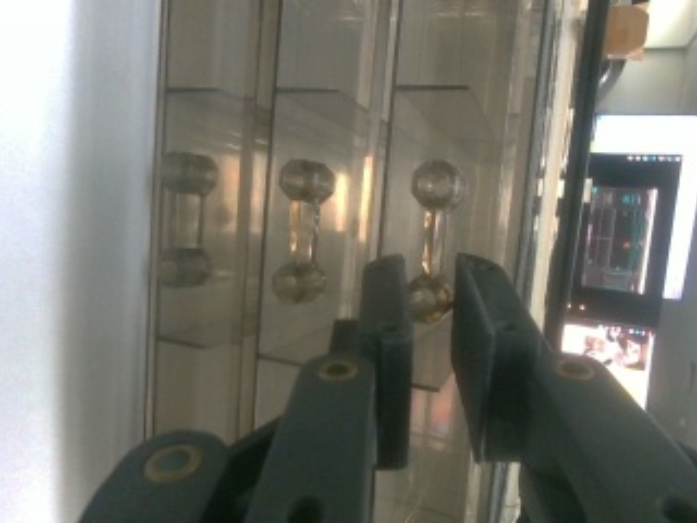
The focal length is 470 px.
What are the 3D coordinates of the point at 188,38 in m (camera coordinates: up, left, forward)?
(0.063, 0.045, 0.136)

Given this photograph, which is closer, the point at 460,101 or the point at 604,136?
the point at 460,101

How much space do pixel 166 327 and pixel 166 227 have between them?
0.098 feet

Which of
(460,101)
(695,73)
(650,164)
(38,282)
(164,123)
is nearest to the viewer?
(460,101)

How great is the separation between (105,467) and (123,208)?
74mm

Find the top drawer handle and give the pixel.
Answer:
(432, 242)

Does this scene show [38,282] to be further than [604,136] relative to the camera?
No

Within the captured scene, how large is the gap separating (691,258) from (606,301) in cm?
160.8

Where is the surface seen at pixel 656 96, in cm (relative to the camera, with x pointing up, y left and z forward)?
(101.0, -188.8, 274.2)

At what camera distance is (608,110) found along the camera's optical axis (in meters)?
2.893

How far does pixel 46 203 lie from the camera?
116 mm

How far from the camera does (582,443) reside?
5.3cm

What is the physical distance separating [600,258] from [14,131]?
5.263 ft

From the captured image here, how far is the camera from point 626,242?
55.07 inches

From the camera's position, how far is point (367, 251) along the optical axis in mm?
102

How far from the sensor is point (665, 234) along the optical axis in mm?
1336

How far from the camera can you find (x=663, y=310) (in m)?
1.392

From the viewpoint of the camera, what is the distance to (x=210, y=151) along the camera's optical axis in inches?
5.01
